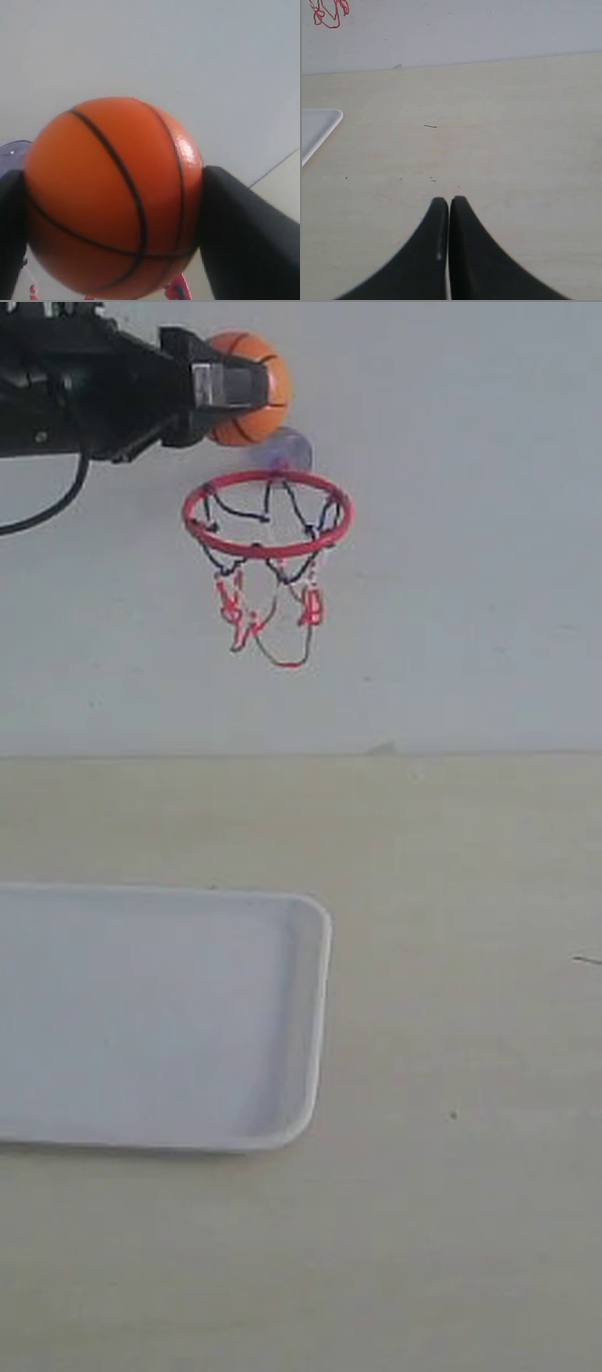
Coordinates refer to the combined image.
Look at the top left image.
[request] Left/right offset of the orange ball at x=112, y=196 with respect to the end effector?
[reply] 0.2 cm to the left.
